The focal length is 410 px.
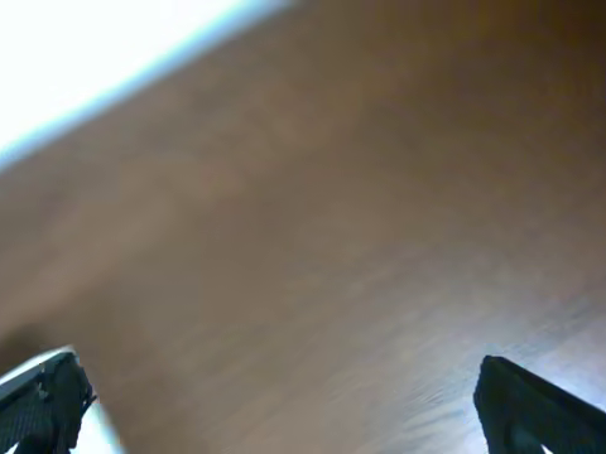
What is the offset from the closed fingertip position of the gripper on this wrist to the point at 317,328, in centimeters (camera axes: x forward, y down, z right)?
(28.0, 5.8, 1.9)

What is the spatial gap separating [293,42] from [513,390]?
41.8 centimetres

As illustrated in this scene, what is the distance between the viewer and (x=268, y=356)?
1.210 feet

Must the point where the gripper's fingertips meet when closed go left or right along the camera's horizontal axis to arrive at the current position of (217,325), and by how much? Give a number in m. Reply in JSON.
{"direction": "left", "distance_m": 0.073}

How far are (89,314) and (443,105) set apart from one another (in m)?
0.40

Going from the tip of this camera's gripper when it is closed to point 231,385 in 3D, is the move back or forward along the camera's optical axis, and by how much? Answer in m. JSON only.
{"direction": "forward", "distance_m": 0.269}

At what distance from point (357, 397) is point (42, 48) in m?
0.39

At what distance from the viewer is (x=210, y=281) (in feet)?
1.25

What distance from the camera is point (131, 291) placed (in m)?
0.38

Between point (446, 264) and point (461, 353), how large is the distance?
8.1 cm

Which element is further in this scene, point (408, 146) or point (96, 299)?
point (408, 146)

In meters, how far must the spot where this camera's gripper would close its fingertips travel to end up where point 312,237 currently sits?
0.30

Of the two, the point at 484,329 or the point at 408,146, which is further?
the point at 408,146

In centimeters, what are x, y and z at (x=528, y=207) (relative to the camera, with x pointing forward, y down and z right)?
(40.1, -1.9, 21.3)

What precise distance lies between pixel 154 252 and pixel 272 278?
0.378 ft

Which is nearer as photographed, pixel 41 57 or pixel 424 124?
pixel 41 57

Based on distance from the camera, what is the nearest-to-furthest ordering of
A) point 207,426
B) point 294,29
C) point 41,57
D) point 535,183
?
point 41,57 < point 207,426 < point 535,183 < point 294,29

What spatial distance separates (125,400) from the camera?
35.8cm

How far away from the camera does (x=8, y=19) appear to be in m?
0.26

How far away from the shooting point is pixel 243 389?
363mm

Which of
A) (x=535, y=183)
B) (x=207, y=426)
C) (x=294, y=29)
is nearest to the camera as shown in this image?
(x=207, y=426)

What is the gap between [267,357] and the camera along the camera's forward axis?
1.209 feet

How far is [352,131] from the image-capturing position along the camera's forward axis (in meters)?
0.41

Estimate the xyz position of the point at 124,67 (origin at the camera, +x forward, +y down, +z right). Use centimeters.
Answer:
(36.5, -14.7, -16.4)

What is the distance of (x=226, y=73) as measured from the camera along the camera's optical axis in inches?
16.58

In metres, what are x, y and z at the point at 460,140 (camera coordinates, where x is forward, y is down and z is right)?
(0.412, -0.085, 0.154)

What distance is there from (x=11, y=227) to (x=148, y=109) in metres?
0.18
